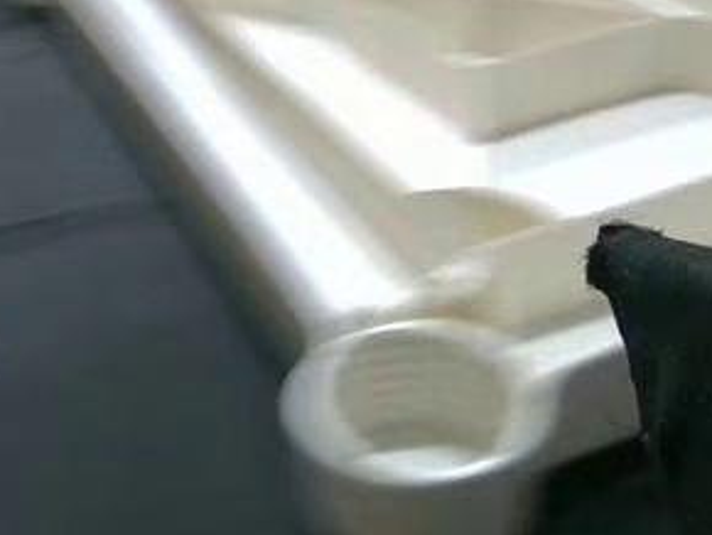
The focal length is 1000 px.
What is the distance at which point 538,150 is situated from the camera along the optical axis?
0.425 metres

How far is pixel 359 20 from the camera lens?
0.518 metres

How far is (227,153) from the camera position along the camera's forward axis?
0.382 m

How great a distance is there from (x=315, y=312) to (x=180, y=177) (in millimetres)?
161

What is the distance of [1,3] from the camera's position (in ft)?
2.158

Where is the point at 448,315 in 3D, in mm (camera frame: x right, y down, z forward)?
(25, 13, 285)

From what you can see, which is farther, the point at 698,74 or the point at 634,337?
the point at 698,74

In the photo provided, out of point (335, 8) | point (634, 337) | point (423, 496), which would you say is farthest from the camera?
point (335, 8)

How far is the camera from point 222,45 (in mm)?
481

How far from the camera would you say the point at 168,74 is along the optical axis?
448mm

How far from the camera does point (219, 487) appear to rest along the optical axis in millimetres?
288

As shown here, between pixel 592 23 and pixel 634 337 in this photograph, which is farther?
pixel 592 23

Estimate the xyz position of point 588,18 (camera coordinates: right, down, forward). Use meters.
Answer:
(0.108, -0.117, 0.482)

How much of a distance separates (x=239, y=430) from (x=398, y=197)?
9.8cm

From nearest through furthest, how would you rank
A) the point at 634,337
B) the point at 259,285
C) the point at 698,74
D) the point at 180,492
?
the point at 634,337 < the point at 180,492 < the point at 259,285 < the point at 698,74

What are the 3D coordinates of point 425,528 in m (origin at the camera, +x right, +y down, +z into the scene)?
(0.016, 0.061, 0.247)

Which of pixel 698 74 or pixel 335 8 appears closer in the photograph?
pixel 698 74

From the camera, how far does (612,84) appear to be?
46.0cm

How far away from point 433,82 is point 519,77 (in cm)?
3.8

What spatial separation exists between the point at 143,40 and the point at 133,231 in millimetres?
131

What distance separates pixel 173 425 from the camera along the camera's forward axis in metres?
0.309

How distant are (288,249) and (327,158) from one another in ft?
0.209

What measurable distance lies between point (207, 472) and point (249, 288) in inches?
3.62
